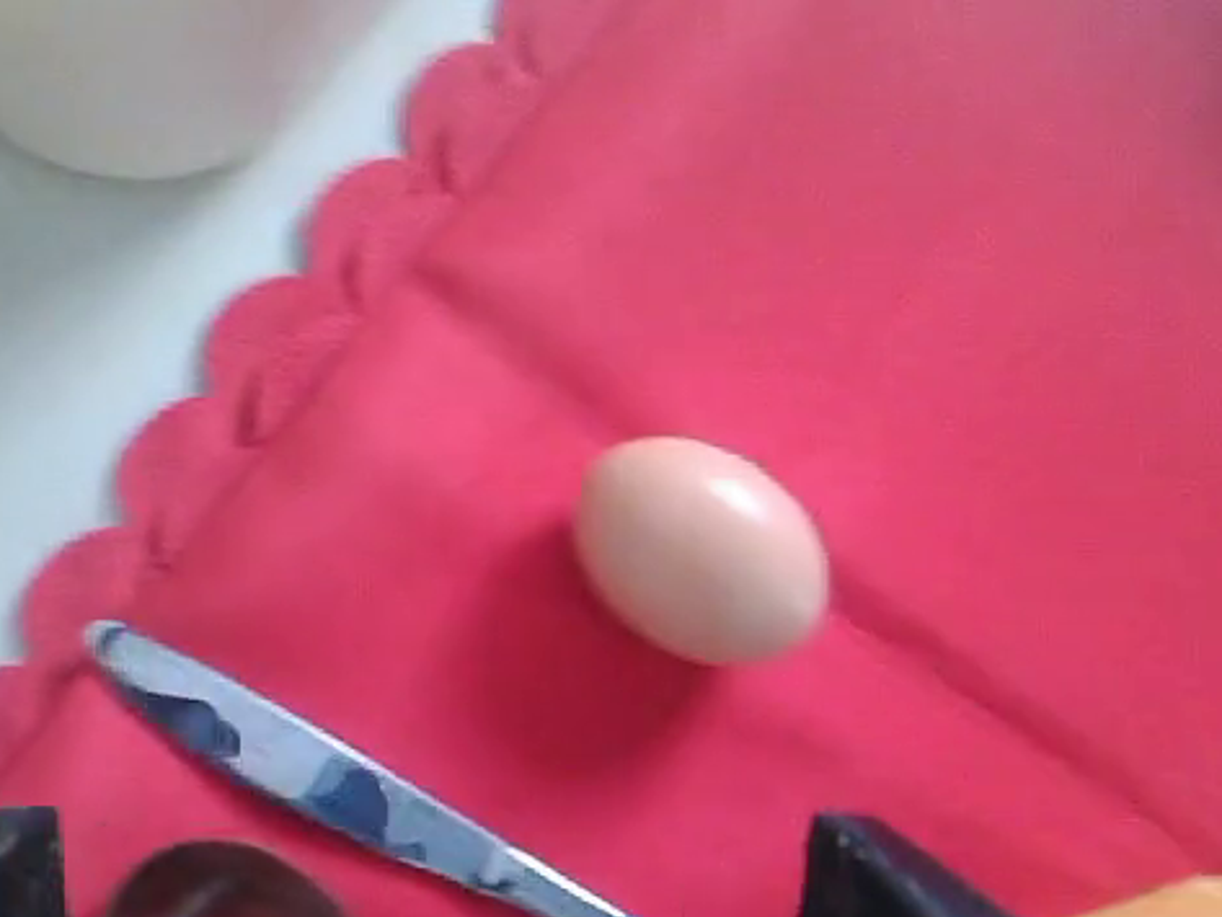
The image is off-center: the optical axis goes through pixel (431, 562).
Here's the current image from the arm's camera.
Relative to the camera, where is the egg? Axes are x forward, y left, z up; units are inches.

[9.9, -2.1, 0.1]

